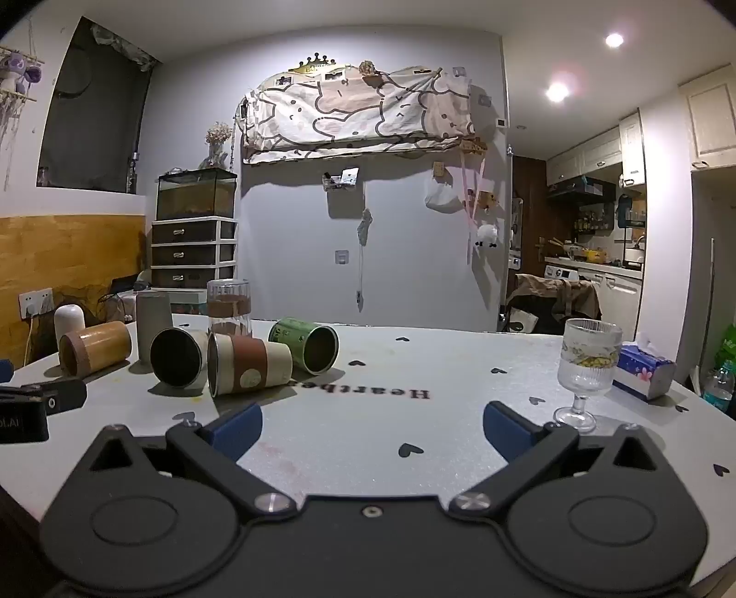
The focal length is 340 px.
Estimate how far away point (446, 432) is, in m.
0.349
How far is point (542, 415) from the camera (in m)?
0.376
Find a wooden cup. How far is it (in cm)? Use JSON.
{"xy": [90, 349], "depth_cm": 37.9}
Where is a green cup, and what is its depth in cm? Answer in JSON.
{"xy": [305, 335], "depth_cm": 46.8}
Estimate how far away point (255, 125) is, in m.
1.198
